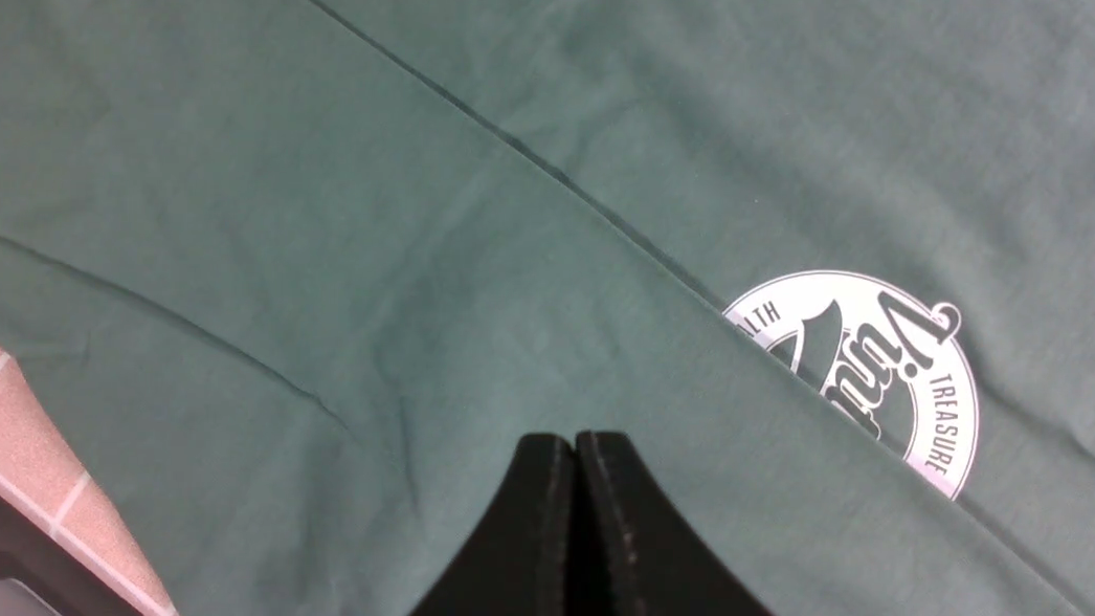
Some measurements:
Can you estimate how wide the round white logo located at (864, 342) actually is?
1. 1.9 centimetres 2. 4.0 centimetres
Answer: 2
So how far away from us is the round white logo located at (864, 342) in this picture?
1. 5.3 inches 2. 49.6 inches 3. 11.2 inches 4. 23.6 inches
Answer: 3
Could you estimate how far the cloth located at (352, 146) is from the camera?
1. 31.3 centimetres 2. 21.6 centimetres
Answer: 1
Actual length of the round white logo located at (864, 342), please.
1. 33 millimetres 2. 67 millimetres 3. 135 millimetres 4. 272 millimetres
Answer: 2
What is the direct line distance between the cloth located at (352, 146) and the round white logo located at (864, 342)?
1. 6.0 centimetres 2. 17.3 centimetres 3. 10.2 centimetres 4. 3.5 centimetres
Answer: 2
